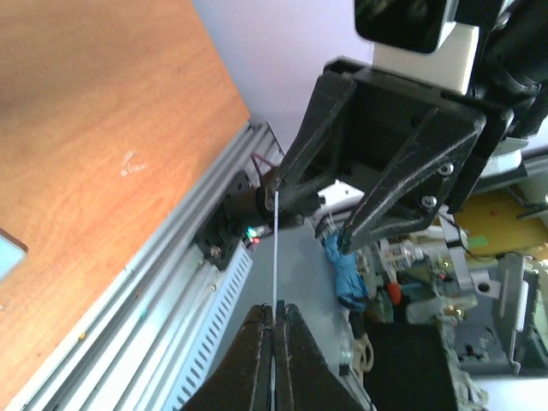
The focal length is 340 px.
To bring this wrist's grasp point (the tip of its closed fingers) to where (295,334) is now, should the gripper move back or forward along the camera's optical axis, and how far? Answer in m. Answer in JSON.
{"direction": "back", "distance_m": 0.022}

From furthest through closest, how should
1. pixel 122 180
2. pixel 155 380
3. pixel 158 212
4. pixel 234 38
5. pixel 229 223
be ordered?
1. pixel 234 38
2. pixel 229 223
3. pixel 158 212
4. pixel 122 180
5. pixel 155 380

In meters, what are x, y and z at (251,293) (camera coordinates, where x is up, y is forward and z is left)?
(-0.142, 0.528, 0.032)

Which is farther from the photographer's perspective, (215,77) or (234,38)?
(234,38)

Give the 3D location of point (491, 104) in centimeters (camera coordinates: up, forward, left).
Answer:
(4.7, 16.0, -10.6)

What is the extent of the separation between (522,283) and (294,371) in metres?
0.668

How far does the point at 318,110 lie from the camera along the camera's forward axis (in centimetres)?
16.5

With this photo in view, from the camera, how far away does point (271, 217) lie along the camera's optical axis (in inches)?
19.08

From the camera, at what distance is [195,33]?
1.966ft

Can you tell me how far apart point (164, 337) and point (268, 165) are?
0.422m

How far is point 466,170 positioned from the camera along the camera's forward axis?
0.591ft

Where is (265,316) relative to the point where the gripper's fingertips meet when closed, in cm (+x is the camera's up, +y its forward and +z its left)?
(0.5, -1.0, 0.2)

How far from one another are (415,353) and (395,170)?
4.255 feet

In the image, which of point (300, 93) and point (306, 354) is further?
point (300, 93)

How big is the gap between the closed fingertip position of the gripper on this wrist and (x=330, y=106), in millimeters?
111

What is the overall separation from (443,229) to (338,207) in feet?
0.808

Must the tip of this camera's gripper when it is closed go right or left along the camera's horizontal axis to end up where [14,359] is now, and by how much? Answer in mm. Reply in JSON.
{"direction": "left", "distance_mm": 189}

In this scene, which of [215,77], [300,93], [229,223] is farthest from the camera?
[300,93]

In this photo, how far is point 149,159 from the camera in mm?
419

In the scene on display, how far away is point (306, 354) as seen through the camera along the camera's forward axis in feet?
0.214

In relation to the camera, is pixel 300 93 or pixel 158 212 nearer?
pixel 158 212

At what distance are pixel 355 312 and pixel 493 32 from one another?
2.603 feet

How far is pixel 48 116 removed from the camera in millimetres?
316

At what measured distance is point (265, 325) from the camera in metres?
0.081

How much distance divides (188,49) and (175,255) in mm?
360

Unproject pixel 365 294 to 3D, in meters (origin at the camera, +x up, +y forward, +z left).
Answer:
(-0.236, 0.858, -0.241)

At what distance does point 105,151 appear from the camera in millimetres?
363
